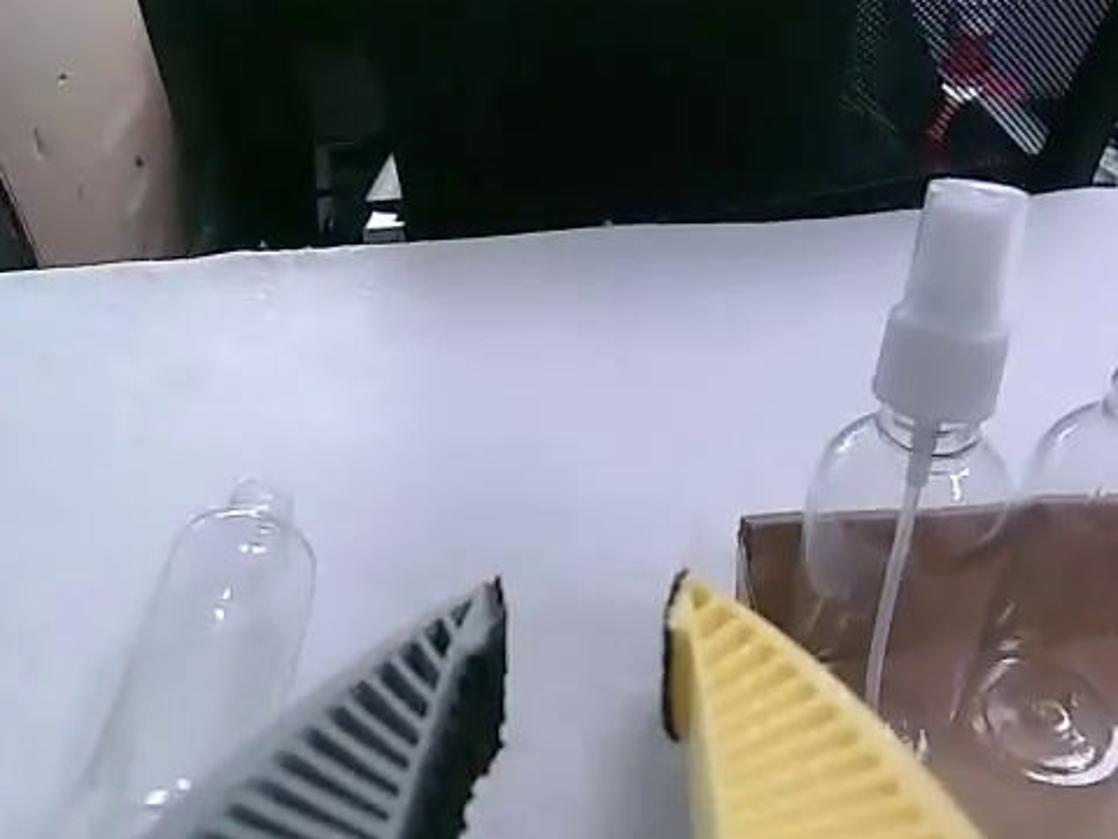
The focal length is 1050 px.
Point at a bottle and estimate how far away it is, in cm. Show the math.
Pixel: (881, 567)
Endpoints: (832, 440), (1009, 480)
Size in pixels = √((1009 - 832)² + (480 - 440)²) = 181 px
Physical size ≈ 3.7 cm
Depth = focal length · physical size / size in pixels = 1050 · 3.7 / 181 = 21.5 cm
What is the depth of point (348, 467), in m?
0.362
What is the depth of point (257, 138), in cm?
168.3
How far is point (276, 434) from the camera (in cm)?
37.8
